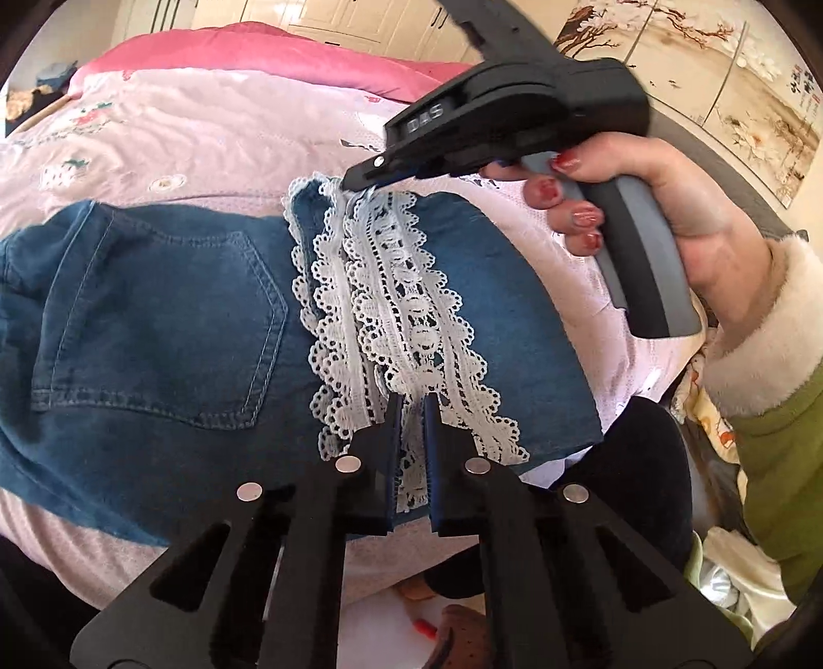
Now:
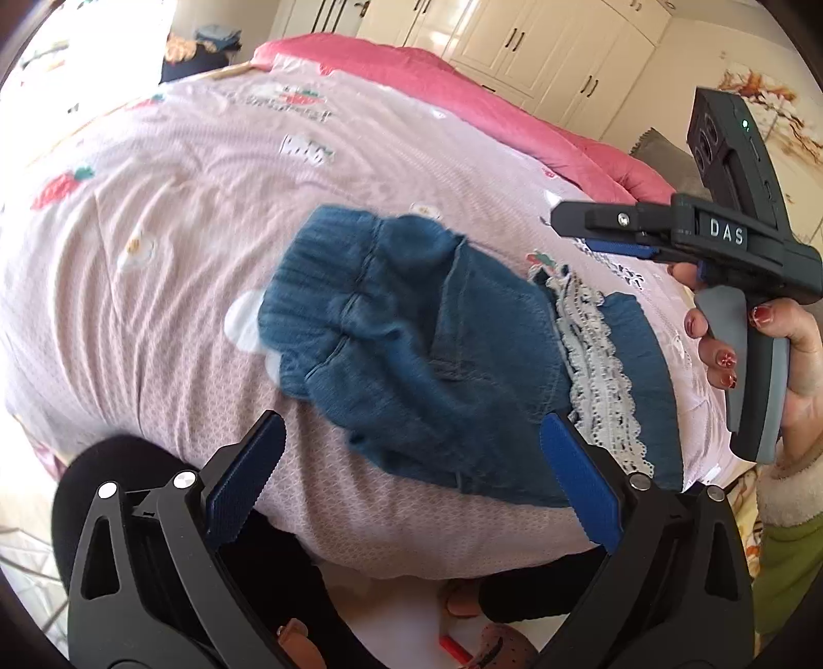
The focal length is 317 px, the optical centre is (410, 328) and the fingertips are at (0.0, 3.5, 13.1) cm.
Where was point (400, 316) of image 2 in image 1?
[8, 346]
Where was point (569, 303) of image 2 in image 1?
[333, 224]
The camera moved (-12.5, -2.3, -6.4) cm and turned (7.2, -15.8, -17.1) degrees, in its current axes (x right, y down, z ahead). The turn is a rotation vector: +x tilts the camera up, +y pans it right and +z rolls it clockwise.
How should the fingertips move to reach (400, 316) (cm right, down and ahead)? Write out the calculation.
Same point in image 1: (8, 346)
Lens distortion: too large to triangulate
Estimated depth ≈ 14.5 cm
Right of the camera = (x − centre x) × depth / focal length = (400 − 410) × 14.5 / 317 = -0.5 cm
Down from the camera = (y − centre y) × depth / focal length = (316 − 328) × 14.5 / 317 = -0.5 cm
Offset = (right, down, depth) − fingertips = (-0.5, -0.5, 14.5) − (0.0, 3.5, 13.1) = (-0.5, -4.0, 1.4) cm
If I closed now, would that point be between the fingertips? no
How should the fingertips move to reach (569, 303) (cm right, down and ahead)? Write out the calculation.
Same point in image 1: (333, 224)
Lens distortion: too large to triangulate
Estimated depth ≈ 24.7 cm
Right of the camera ≈ 13.6 cm
Down from the camera ≈ -2.1 cm
Offset = (right, down, depth) − fingertips = (13.6, -2.1, 24.7) − (0.0, 3.5, 13.1) = (13.6, -5.6, 11.6) cm
If I closed now, would that point be between the fingertips? no
